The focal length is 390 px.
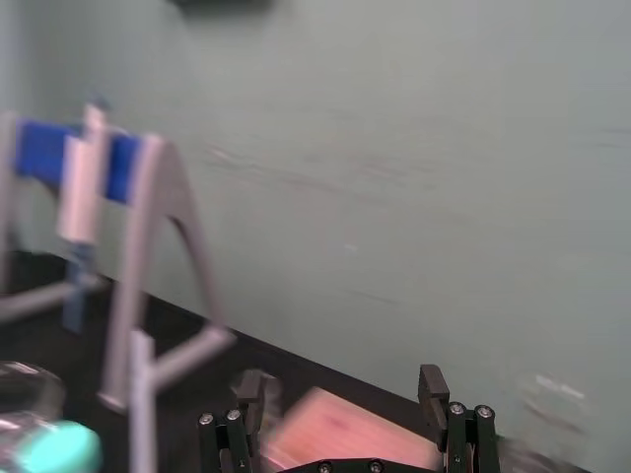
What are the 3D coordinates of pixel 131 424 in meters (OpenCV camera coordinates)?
(-0.188, 0.182, 0.384)

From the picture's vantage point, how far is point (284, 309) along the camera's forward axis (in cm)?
85.5

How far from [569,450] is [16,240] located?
1876mm

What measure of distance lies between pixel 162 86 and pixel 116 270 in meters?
0.566

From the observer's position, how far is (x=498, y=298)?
61.5 cm

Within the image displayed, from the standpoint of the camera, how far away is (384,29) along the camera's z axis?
595 mm

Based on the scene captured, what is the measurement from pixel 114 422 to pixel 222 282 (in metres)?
0.552

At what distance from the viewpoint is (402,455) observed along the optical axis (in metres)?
0.306

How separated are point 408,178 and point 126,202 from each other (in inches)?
16.74

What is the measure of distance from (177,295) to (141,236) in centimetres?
69.2

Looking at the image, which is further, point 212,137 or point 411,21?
point 212,137

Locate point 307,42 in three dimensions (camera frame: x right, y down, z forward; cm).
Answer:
(-2.1, -34.3, 66.2)

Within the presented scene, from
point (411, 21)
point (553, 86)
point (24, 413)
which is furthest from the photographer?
point (411, 21)

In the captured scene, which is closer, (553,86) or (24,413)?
(24,413)

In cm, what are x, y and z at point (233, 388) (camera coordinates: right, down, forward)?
(-9.8, 16.7, 44.2)

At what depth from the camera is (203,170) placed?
2.829ft

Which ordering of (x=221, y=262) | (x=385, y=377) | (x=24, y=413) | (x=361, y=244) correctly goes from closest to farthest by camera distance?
(x=24, y=413)
(x=361, y=244)
(x=385, y=377)
(x=221, y=262)

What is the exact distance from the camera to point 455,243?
0.627 metres

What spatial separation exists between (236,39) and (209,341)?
0.562m

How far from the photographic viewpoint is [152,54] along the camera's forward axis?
2.774ft

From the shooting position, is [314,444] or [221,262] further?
[221,262]

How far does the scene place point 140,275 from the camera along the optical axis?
38.2 centimetres

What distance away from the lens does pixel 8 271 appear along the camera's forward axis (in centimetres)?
67.2
